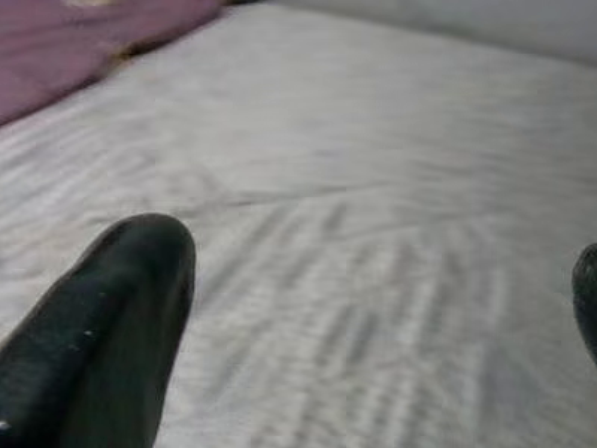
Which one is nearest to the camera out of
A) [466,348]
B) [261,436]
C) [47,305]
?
[47,305]

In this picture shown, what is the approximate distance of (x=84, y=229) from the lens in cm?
69.3

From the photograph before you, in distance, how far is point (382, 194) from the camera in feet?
2.541

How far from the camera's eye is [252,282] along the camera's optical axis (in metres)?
0.624

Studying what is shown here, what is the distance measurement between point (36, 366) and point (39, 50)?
1124mm

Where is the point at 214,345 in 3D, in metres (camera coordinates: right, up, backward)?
(-0.075, -0.109, -0.553)

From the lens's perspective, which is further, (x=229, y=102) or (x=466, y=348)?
(x=229, y=102)

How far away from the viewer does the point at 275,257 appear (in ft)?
2.166

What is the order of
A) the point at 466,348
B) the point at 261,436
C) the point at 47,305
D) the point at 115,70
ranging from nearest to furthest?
1. the point at 47,305
2. the point at 261,436
3. the point at 466,348
4. the point at 115,70

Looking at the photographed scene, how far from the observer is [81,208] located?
2.392 ft

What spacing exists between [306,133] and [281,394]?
0.487 meters

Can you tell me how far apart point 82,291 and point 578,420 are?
0.519m

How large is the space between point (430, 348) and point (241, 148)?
0.428 meters

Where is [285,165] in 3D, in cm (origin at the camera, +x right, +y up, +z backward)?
(-1.7, 8.0, -83.0)

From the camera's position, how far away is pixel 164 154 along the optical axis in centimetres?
84.0

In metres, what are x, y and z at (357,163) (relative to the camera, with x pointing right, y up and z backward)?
(0.083, 0.084, -0.842)

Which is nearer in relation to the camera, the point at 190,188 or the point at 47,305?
the point at 47,305

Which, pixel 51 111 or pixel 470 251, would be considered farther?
pixel 51 111

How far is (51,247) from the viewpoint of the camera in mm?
666

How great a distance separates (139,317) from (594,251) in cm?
6.9

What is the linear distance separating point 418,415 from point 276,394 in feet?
0.390

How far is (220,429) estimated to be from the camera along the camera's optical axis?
480 millimetres

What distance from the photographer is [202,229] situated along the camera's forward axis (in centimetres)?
69.8
